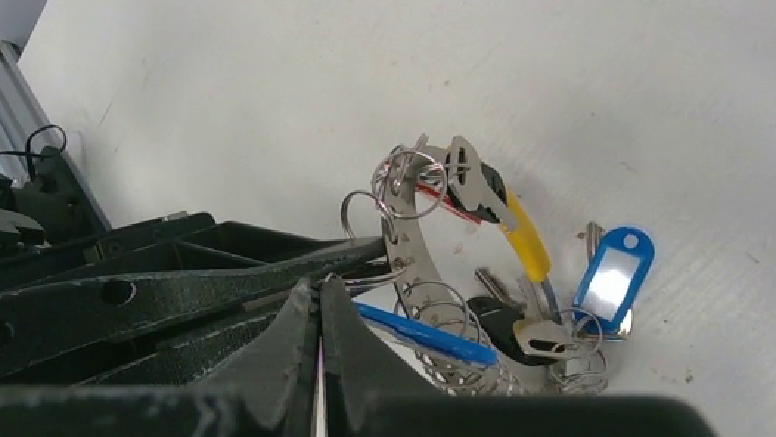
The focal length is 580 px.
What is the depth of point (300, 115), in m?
0.379
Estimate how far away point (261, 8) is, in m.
0.417
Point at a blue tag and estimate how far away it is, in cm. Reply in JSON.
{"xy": [614, 276], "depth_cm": 24.4}
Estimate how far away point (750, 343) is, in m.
0.220
